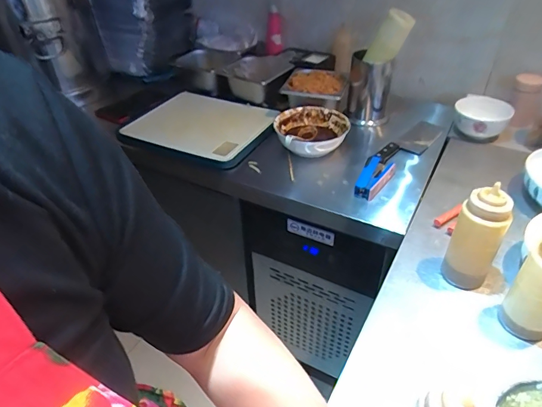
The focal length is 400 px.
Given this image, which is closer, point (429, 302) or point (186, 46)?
point (429, 302)

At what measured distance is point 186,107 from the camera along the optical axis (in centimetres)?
126.9

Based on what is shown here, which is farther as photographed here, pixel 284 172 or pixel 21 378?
pixel 284 172

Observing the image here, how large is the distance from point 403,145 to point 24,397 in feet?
3.01

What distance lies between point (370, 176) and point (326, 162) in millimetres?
142

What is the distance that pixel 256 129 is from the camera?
1.14m

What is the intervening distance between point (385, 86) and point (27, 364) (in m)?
1.08

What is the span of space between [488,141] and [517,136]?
123 millimetres

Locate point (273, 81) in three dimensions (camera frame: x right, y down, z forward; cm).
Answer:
(0.6, -32.1, 105.9)

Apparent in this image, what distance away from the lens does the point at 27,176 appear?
181 millimetres

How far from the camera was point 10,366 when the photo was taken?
16.1cm

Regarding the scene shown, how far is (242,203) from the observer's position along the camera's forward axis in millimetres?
924

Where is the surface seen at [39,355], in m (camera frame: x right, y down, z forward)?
(-0.098, 0.064, 0.169)

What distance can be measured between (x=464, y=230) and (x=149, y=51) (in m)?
1.09

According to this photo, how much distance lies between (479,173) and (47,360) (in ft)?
2.99

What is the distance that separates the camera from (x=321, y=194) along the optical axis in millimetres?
837

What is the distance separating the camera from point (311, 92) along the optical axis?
38.71 inches

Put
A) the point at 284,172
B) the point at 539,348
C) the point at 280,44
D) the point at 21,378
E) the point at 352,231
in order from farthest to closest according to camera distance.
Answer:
1. the point at 280,44
2. the point at 284,172
3. the point at 352,231
4. the point at 539,348
5. the point at 21,378

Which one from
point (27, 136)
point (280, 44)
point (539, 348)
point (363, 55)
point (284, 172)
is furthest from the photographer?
point (280, 44)

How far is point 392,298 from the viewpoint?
0.64 meters

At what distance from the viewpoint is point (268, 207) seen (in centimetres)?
88.6

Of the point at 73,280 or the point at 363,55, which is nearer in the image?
the point at 73,280

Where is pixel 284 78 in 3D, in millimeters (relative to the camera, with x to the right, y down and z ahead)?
(35, -333, 1071)
